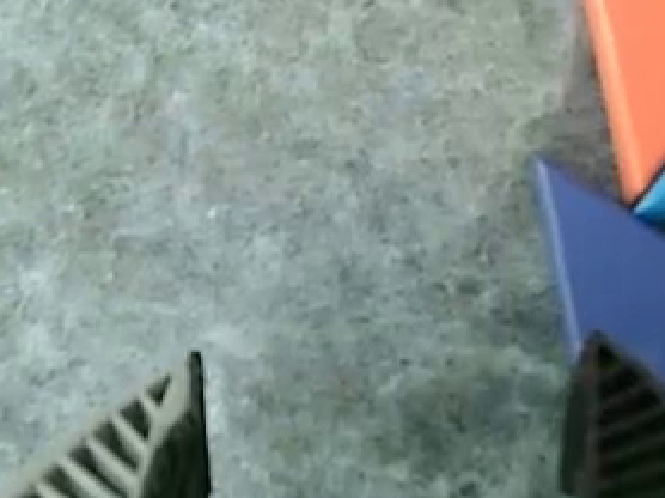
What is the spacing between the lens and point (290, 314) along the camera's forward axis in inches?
6.12

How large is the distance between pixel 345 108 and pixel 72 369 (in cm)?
5.6

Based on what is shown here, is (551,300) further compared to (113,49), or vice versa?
(113,49)

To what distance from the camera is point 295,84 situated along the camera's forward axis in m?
0.162

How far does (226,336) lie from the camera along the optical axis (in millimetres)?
157

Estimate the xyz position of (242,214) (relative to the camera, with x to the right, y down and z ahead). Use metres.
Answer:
(-0.013, -0.005, 0.160)

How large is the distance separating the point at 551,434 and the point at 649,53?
0.171 feet

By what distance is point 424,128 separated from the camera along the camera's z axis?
0.513 ft

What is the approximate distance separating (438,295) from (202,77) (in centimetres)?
5.0

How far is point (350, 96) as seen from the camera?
0.160 metres

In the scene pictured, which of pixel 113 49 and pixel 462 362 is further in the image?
pixel 113 49

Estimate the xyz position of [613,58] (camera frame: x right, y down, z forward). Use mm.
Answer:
(38, -26, 146)

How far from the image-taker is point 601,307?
0.451 ft

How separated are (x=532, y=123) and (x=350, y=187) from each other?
27mm

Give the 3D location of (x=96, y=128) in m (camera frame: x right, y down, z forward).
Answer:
(-0.037, -0.019, 0.168)

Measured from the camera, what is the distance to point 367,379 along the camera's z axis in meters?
0.151

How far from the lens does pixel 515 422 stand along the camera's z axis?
0.478 ft

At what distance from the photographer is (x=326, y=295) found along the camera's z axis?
15.5cm

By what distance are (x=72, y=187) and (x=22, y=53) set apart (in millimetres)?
25

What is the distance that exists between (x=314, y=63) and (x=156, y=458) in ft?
0.244
